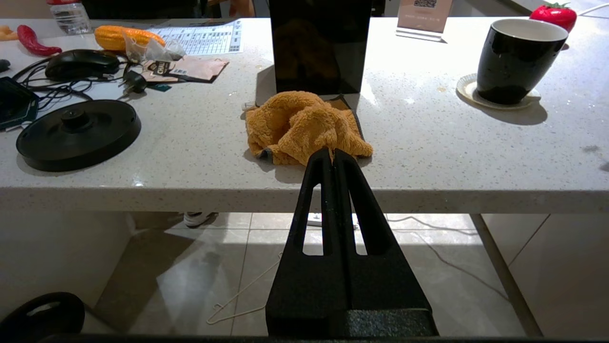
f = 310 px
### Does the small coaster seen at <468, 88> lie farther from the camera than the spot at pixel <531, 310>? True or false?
False

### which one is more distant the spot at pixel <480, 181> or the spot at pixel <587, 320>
The spot at pixel <587, 320>

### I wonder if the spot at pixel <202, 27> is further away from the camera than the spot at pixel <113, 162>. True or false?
True

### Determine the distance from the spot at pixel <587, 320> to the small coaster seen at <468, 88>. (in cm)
86.8 centimeters

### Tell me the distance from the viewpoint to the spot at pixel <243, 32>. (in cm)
68.0 centimeters

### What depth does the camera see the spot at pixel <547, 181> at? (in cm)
33.1 centimeters

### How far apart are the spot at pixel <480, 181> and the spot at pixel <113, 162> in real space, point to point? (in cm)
40.4 centimeters

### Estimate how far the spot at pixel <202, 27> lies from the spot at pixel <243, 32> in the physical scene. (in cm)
11.0 centimeters

